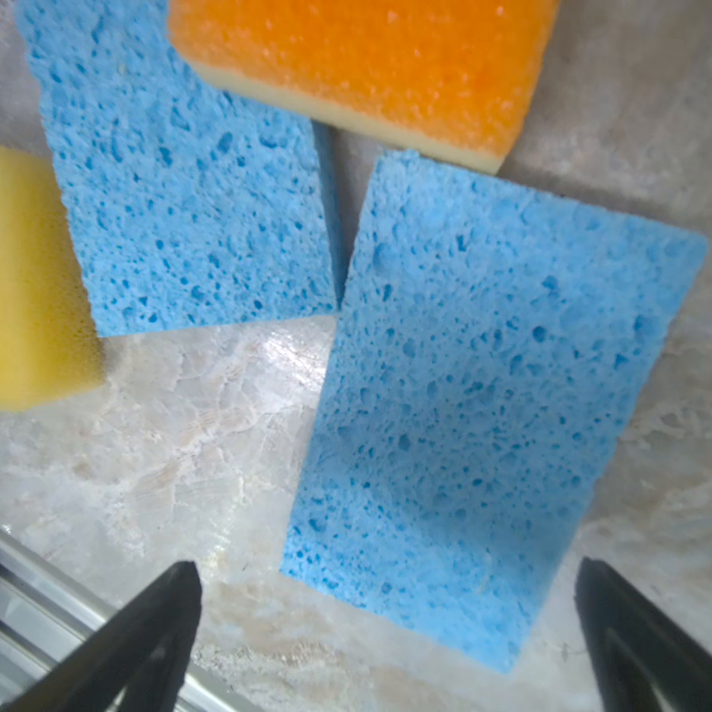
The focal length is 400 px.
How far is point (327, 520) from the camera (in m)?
0.117
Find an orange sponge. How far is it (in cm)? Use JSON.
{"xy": [416, 72], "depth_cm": 7.3}
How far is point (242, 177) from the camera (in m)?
0.099
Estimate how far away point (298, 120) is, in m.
0.094
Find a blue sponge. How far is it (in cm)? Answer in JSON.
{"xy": [511, 302], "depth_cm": 9.5}
